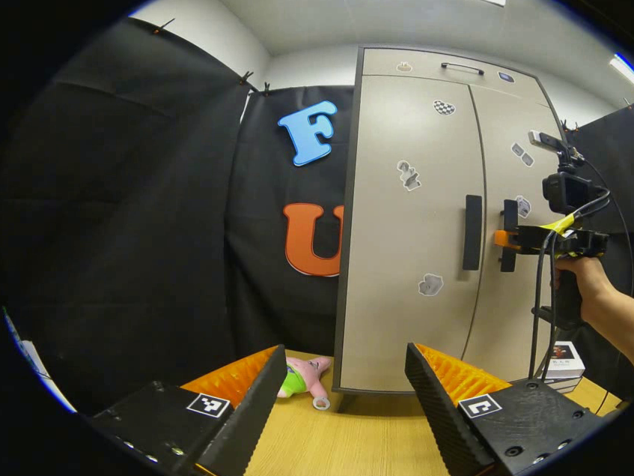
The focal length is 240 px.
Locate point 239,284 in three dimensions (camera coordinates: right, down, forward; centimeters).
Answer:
(-30.1, 19.7, 87.2)

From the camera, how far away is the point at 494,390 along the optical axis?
6.0 cm

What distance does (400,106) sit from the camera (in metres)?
0.38

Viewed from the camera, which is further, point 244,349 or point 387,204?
point 244,349

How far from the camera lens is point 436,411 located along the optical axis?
6.9 centimetres

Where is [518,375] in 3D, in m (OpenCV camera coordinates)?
(0.433, 0.354, 0.301)

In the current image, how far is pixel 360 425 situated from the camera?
1.304 feet

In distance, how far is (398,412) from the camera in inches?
16.50

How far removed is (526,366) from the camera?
0.974ft

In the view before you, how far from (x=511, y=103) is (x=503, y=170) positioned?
0.716 feet

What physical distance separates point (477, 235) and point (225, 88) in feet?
3.36

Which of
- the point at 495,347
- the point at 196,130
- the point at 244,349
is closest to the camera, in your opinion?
the point at 495,347

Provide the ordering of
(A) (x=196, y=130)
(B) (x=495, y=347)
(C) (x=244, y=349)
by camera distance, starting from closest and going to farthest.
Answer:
1. (B) (x=495, y=347)
2. (A) (x=196, y=130)
3. (C) (x=244, y=349)

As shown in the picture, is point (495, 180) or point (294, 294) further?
point (294, 294)

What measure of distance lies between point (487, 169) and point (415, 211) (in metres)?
0.17

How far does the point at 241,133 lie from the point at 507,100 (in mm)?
936

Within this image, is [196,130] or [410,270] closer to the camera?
[410,270]

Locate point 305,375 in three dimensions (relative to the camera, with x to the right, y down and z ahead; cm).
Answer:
(-4.6, 40.6, 53.2)

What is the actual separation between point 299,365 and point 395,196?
0.53 meters

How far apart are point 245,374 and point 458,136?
48.7 centimetres

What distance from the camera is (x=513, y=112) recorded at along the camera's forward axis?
0.32 metres

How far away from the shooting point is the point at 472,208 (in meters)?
0.32

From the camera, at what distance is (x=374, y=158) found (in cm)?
38.8
